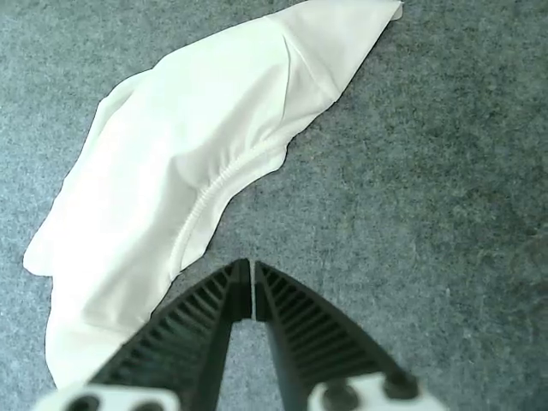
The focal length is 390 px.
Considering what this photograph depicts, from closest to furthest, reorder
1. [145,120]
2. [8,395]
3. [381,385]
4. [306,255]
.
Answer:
[381,385] → [145,120] → [306,255] → [8,395]

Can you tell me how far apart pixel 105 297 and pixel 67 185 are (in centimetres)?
8.5

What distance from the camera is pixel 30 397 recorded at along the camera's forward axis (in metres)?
0.333

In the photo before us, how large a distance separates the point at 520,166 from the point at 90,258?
1.013ft

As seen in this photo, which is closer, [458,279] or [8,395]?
[458,279]

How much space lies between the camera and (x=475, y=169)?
0.280 m

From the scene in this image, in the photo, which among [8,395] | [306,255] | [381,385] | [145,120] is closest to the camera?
[381,385]

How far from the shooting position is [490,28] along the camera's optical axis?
0.939 ft

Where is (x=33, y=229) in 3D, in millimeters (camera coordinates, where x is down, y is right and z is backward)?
(21, -214, -348)

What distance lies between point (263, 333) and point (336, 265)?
78mm

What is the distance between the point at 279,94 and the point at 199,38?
0.109 m

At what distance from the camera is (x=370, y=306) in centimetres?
28.5

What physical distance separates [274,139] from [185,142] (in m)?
0.069

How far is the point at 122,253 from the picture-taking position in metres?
0.273

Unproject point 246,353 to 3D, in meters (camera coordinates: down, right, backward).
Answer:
(0.114, -0.021, -0.300)

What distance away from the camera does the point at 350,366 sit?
0.268ft

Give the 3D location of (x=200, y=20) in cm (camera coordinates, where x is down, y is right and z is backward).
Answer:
(-16.0, -6.2, -33.4)

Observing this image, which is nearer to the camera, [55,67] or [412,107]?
[412,107]

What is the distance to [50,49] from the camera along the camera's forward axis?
362 mm

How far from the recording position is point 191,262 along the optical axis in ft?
1.020

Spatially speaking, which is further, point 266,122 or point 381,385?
point 266,122

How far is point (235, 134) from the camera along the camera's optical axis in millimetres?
284

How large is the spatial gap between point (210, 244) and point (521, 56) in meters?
0.273
